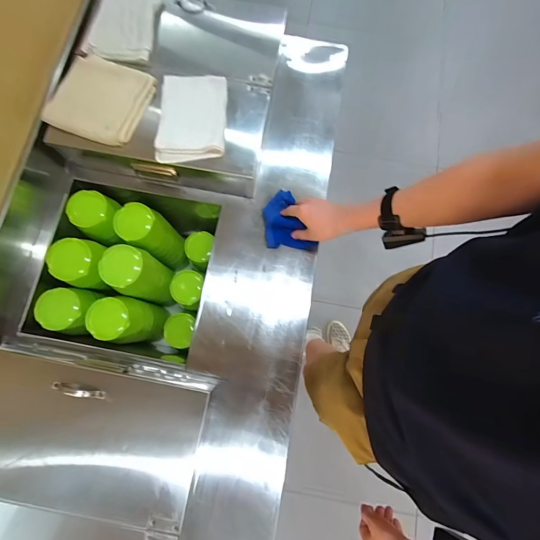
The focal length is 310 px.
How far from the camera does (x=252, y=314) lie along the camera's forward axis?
0.696 m

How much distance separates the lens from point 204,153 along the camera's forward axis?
2.067ft

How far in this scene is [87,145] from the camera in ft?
2.082

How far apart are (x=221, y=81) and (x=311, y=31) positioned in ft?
6.714

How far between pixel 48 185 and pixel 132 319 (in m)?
0.410

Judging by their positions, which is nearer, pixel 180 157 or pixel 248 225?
pixel 180 157

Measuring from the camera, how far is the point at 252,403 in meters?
0.639

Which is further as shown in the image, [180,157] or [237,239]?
[237,239]

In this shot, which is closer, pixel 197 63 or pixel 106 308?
pixel 106 308

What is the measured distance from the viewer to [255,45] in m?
2.066

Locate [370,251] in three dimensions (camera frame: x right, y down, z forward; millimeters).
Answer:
(425, -79, 1343)

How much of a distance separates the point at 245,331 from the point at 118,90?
1.848 ft

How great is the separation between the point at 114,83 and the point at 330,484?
1645mm

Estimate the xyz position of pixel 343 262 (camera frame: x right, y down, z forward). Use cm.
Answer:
(32.3, -3.5, 139.0)

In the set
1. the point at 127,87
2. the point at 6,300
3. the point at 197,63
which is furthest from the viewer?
the point at 197,63

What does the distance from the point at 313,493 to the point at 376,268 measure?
997mm

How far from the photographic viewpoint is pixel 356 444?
1.794 feet

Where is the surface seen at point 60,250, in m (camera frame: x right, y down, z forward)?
(-0.442, -0.040, 0.649)

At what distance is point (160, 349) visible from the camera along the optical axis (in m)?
0.970

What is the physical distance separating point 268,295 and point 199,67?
6.217 ft

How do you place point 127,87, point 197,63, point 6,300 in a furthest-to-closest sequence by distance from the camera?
point 197,63, point 6,300, point 127,87

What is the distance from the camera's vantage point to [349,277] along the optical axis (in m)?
1.430

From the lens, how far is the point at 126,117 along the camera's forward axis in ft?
2.077
